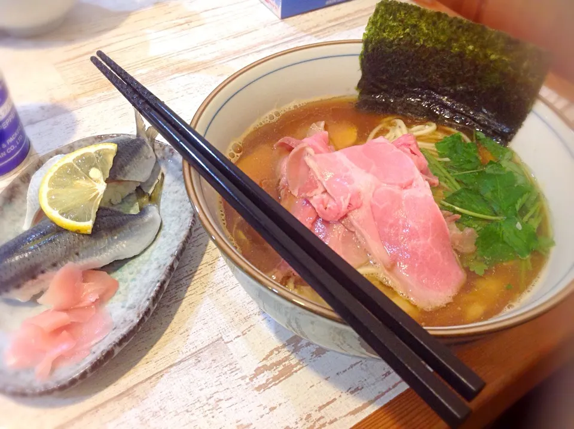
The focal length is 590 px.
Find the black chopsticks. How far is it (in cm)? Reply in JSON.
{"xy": [315, 263], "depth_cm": 21.3}
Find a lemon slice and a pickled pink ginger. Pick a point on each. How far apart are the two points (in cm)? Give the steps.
Lemon slice: pixel (76, 186), depth: about 32.3 cm
Pickled pink ginger: pixel (64, 322), depth: about 28.0 cm
Gap in the image plane: about 6.7 cm
Depth gap = 32.3 - 28.0 = 4.3 cm
Distance = sqrt(gap in the image plane^2 + depth gap^2) = sqrt(6.7^2 + 4.3^2) = 8.0 cm
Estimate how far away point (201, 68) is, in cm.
42.8
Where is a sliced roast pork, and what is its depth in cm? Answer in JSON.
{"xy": [378, 211], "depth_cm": 28.3}
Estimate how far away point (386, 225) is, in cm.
28.0
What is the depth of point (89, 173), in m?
0.33
